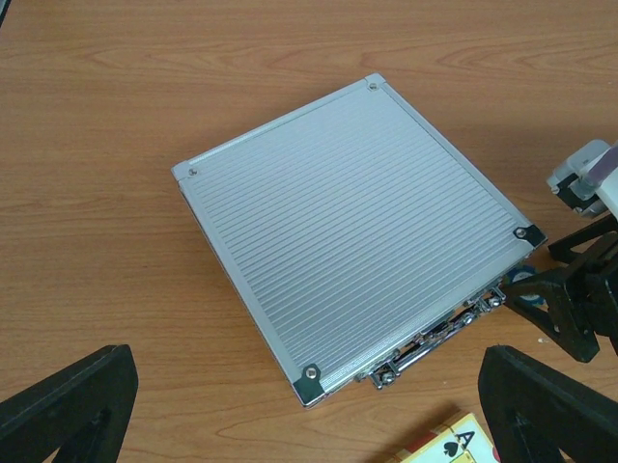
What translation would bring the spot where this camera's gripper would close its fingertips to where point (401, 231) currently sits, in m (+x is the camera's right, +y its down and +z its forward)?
(0.068, -0.036, 0.174)

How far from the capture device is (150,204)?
35.4cm

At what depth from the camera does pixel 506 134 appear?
1.318 feet

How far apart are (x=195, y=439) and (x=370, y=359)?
15.5cm

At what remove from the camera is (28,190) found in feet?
1.16

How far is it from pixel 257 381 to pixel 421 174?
20.8cm

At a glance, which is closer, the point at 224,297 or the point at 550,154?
the point at 224,297

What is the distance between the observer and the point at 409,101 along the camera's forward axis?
1.351 ft

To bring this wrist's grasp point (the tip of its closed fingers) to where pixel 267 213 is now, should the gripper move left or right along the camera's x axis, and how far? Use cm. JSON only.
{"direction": "left", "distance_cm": 2.8}

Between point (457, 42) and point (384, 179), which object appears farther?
point (457, 42)

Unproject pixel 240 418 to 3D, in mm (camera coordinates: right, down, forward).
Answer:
(-50, 143, 290)

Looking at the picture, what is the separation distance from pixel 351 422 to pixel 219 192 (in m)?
0.20

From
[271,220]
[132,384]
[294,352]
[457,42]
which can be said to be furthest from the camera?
[457,42]

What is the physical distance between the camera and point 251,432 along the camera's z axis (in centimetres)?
28.6

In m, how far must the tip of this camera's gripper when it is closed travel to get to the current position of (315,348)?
0.14

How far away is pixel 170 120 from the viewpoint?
1.280 feet

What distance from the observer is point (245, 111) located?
0.40 meters

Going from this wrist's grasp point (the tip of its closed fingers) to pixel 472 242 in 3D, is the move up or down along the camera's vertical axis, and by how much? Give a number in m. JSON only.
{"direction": "up", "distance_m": 0.028}

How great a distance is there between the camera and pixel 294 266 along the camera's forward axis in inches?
10.30

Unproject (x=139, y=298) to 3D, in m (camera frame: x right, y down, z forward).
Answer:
(-0.141, 0.056, 0.320)

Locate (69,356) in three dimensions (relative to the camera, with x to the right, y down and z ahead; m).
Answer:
(-0.190, 0.099, 0.300)

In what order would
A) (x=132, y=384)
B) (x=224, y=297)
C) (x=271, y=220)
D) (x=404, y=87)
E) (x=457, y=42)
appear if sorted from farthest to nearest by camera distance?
(x=457, y=42) > (x=404, y=87) > (x=224, y=297) > (x=271, y=220) > (x=132, y=384)

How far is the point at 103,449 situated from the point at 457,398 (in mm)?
288

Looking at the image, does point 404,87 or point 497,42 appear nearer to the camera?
point 404,87

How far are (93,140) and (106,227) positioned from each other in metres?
0.10

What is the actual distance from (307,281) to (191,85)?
0.28 meters

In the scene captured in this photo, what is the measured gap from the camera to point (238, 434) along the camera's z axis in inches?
11.24
